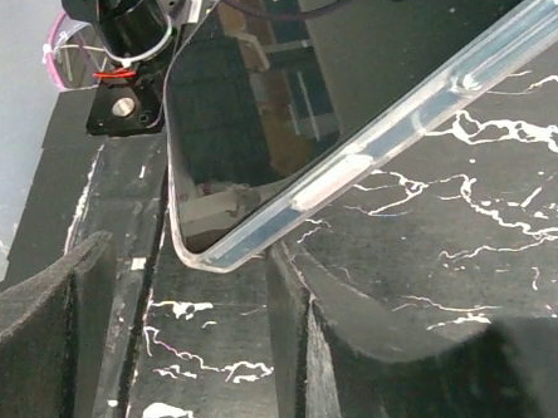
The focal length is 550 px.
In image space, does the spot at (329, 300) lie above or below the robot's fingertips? Below
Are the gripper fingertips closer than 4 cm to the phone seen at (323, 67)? No
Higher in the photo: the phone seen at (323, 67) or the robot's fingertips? The phone seen at (323, 67)
